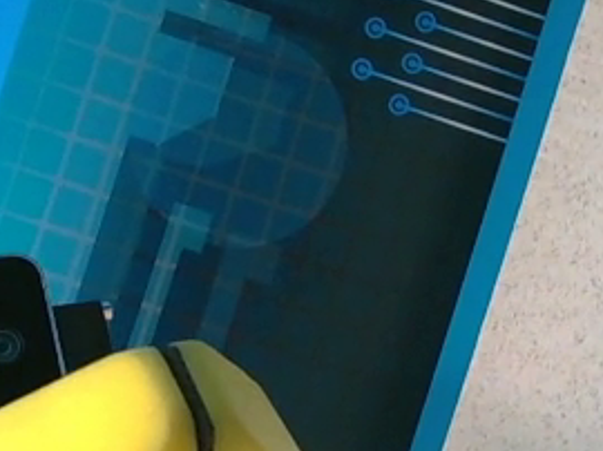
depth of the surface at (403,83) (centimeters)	77
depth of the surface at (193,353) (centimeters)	10
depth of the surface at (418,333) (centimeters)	76
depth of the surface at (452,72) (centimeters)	77
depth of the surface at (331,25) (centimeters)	75
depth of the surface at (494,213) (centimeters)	76
